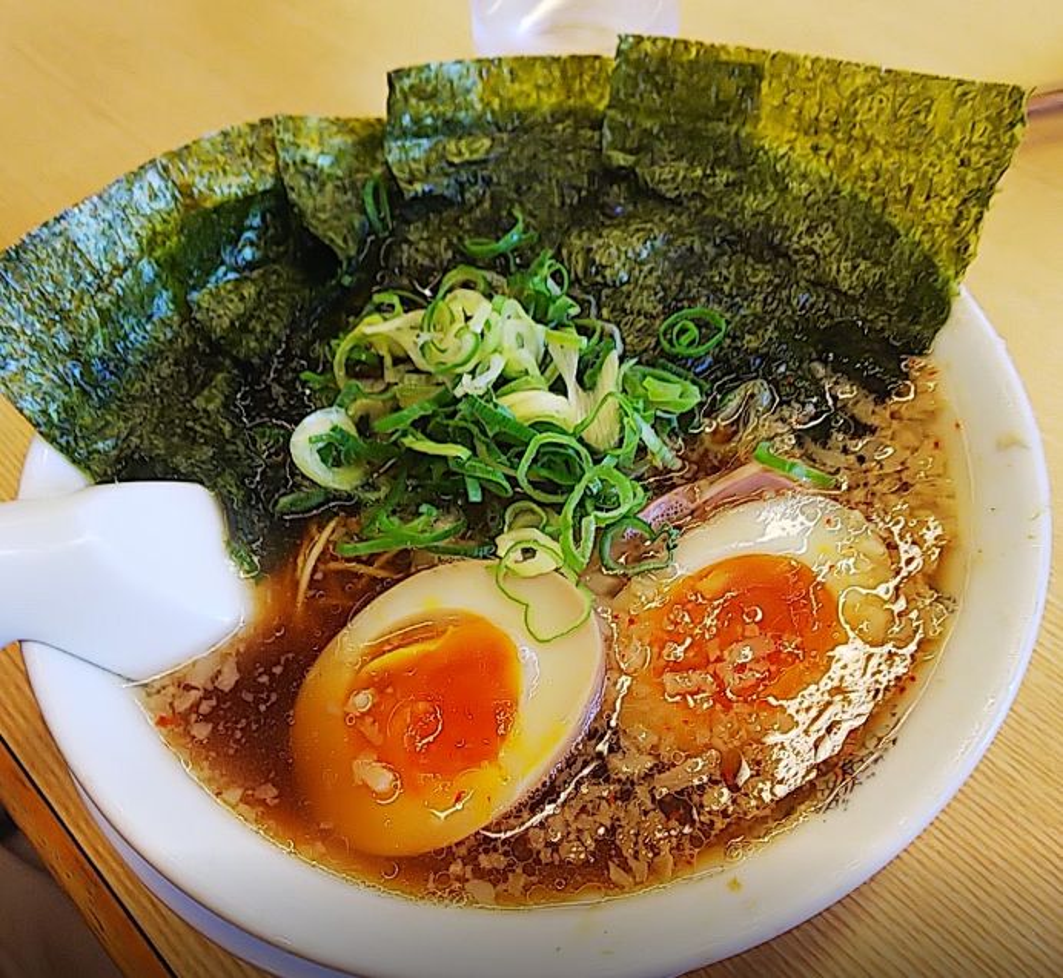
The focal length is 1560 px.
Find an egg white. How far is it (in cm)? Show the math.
Location: (535, 717)
Opposite edges: (307, 794), (593, 619)
Size in pixels = √((593 - 307)² + (794 - 619)²) = 335 px
True size ≈ 5.4 cm
Distance = focal length · true size / size in pixels = 1560 · 5.4 / 335 = 25.1 cm
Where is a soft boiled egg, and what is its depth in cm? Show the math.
Location: (443, 708)
Opposite edges: (311, 803), (581, 604)
Size in pixels = √((581 - 311)² + (803 - 604)²) = 335 px
True size ≈ 5.3 cm
Distance = focal length · true size / size in pixels = 1560 · 5.3 / 335 = 24.7 cm
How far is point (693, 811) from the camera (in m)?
0.238
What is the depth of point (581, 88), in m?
0.285
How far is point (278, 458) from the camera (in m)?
0.280
